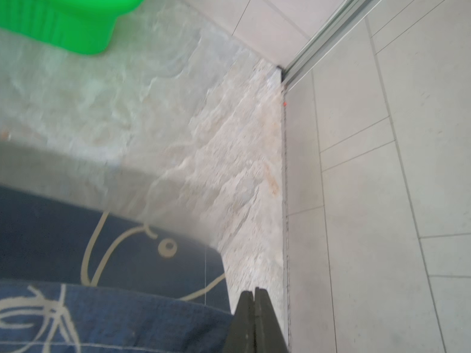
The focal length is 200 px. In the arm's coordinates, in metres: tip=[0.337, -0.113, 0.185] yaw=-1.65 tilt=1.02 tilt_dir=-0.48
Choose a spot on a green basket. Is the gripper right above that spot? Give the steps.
Green basket: pixel (70, 20)
Where the gripper would land: (172, 286)
Gap right in the image ≈ -0.147 m
Gap up in the image ≈ 0.215 m
Image right, in the arm's axes = (cos(yaw), sin(yaw)) = (cos(-1.65), sin(-1.65)) = (-0.079, -0.997)
Image up, in the arm's axes = (-sin(yaw), cos(yaw)) = (0.997, -0.079)
Move = gap right · image right + gap up · image up = -0.147 · (-0.079, -0.997) + 0.215 · (0.997, -0.079) = (0.226, 0.130) m
New position = tip + move = (0.337, -0.113) + (0.226, 0.130) = (0.563, 0.017) m
Distance to move = √(0.226² + 0.130²) = 0.261 m
Lined up (within 0.02 m)? 0.261 ≥ 0.02, so no
